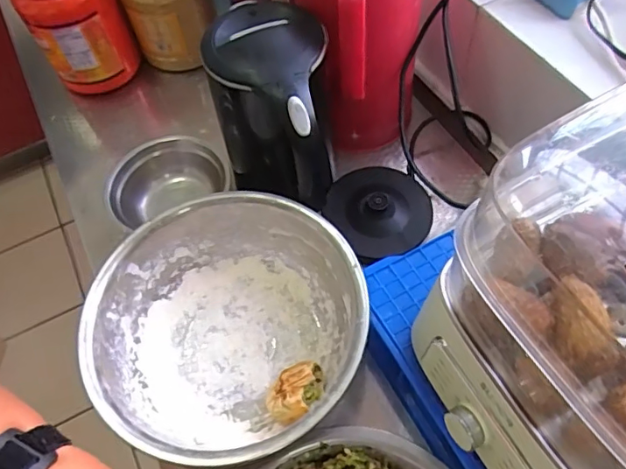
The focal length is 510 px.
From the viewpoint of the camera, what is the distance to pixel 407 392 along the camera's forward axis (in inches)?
22.06

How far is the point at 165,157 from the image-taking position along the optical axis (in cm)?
74.0

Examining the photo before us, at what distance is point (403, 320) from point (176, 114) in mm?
597

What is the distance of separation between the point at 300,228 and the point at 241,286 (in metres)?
0.118

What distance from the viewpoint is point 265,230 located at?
63.9 centimetres

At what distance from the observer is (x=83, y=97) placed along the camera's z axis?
0.875 meters

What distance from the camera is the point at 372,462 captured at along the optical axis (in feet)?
1.650

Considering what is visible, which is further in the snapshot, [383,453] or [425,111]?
[425,111]

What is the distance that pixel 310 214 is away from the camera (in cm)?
58.8

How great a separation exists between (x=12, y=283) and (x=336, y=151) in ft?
4.819

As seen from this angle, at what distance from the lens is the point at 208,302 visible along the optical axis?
0.658m

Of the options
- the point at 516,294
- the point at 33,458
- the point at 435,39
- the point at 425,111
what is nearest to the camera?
the point at 33,458

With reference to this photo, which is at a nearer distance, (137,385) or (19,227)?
(137,385)

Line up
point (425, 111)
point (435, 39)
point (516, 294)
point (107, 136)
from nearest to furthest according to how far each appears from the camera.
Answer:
1. point (516, 294)
2. point (435, 39)
3. point (425, 111)
4. point (107, 136)

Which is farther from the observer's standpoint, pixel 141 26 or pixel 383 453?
pixel 141 26

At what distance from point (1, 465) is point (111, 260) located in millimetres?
290

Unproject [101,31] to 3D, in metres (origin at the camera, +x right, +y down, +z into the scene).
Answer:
(-0.327, -0.314, 0.797)

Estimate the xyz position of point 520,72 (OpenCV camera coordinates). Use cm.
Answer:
(26.6, -20.8, 65.8)

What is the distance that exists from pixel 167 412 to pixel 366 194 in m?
0.366

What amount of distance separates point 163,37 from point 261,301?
0.476 metres

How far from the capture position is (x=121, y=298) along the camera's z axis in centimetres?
58.8

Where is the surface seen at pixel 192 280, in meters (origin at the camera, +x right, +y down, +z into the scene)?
(-0.155, 0.059, 0.661)

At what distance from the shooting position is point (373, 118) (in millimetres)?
738
